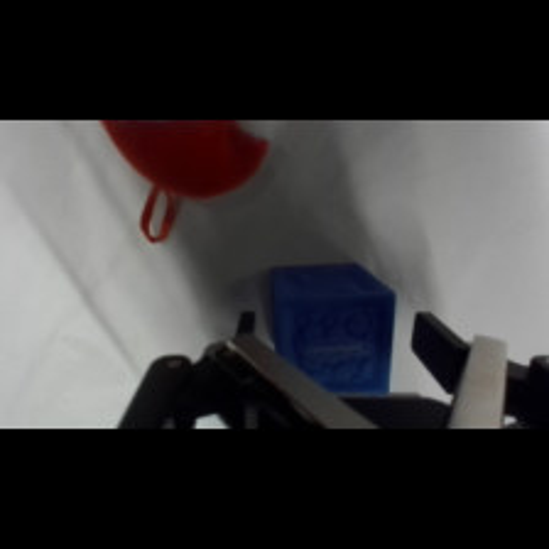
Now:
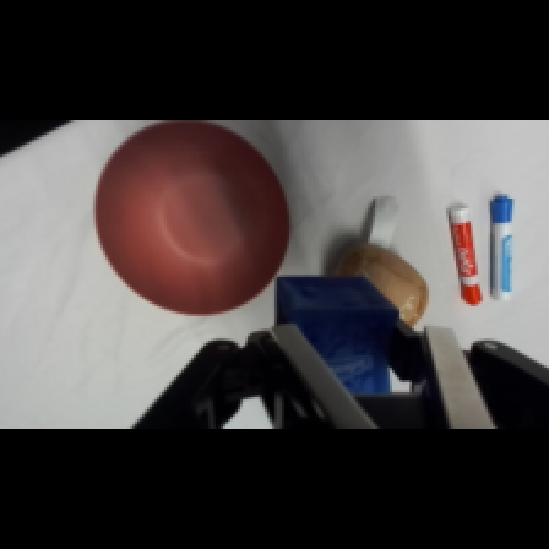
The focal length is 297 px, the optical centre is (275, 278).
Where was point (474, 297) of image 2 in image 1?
out of view
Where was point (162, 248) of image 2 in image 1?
out of view
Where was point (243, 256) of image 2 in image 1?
out of view
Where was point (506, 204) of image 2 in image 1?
out of view
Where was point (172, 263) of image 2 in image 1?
out of view
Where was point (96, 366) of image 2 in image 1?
out of view
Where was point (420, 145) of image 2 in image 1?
out of view
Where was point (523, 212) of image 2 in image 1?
out of view
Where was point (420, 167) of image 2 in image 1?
out of view
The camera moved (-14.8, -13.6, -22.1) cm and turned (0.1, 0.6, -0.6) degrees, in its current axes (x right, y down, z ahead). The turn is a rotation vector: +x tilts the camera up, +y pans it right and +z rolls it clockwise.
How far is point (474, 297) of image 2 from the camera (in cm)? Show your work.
In image 1: out of view, so can't triangulate
Estimated depth ≈ 35.2 cm
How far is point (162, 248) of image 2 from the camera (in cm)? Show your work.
In image 1: out of view, so can't triangulate
Estimated depth ≈ 31.8 cm
